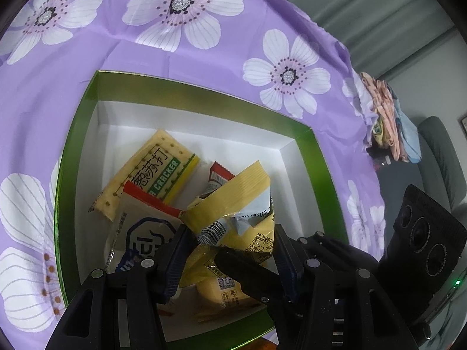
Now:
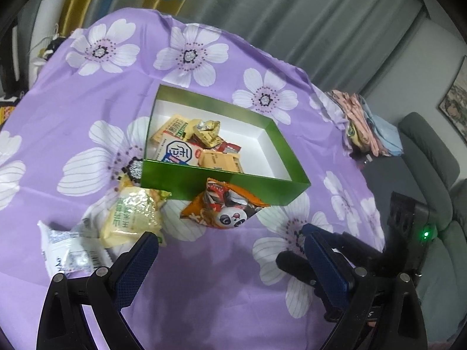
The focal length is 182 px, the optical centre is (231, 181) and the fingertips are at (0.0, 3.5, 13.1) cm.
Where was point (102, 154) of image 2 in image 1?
[17, 264]
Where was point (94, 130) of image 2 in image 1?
[2, 206]
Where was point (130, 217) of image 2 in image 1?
out of view
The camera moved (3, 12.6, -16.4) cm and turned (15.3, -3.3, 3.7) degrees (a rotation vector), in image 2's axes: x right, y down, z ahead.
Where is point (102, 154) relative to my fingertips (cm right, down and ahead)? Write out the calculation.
Match in image 1: (17, 264)
Lens distortion: too large to triangulate
Estimated depth ≈ 20.7 cm
Right of the camera ≈ -18.4 cm
Down from the camera ≈ -3.7 cm
From the fingertips = (right, down, depth) - fingertips = (-18.4, -3.7, 20.7) - (0.0, 3.5, 13.1) = (-18.4, -7.2, 7.6) cm
Between the fingers? no
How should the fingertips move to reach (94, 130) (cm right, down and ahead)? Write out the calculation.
Match in image 1: (2, 206)
Lens distortion: too large to triangulate
Estimated depth ≈ 21.9 cm
Right of the camera ≈ -21.8 cm
Down from the camera ≈ -8.0 cm
From the fingertips = (right, down, depth) - fingertips = (-21.8, -8.0, 21.9) - (0.0, 3.5, 13.1) = (-21.8, -11.5, 8.8) cm
Between the fingers? no
